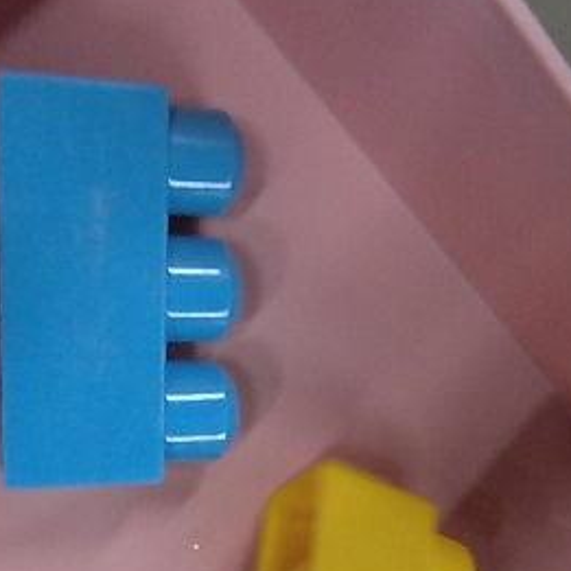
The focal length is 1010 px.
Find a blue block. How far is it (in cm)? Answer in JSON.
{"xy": [101, 158], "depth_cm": 22.9}
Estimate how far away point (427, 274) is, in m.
0.300
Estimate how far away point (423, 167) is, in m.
0.267
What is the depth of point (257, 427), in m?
0.289
